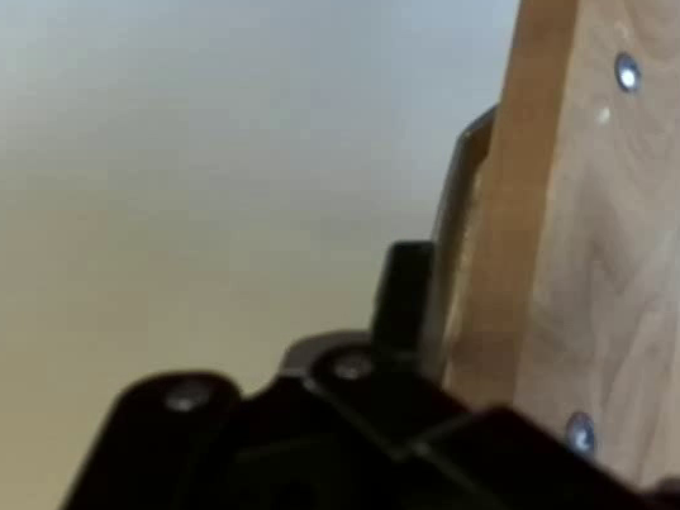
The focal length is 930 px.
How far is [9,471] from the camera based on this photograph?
1020 millimetres

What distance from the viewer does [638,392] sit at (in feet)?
0.61

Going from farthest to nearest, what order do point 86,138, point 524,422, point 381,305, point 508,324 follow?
point 86,138 > point 508,324 > point 381,305 > point 524,422

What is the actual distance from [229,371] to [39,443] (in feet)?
0.69

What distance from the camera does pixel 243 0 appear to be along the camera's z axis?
1.15 meters

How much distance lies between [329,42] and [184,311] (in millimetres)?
341

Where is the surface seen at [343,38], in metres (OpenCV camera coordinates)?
(0.005, -0.249, 1.070)

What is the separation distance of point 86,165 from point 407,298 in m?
1.05

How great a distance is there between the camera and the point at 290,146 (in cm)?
104.0

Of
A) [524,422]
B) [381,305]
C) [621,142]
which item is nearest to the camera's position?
[524,422]

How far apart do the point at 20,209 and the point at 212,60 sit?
0.28 meters

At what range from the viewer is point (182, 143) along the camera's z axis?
1100 mm

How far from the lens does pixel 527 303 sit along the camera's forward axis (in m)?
0.16

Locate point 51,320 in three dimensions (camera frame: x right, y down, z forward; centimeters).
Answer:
(-30.0, 6.8, 107.3)

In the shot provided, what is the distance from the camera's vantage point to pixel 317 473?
0.389 ft

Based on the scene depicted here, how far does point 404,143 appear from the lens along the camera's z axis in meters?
0.98

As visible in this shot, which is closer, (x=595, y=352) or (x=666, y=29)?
(x=595, y=352)

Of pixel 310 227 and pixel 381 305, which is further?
pixel 310 227

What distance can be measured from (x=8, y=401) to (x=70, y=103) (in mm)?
363

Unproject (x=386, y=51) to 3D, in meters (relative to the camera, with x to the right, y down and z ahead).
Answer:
(0.053, -0.229, 1.039)

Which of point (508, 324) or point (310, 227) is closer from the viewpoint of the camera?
point (508, 324)

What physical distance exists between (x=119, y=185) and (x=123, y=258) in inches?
3.72

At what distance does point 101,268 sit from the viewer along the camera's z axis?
42.31 inches
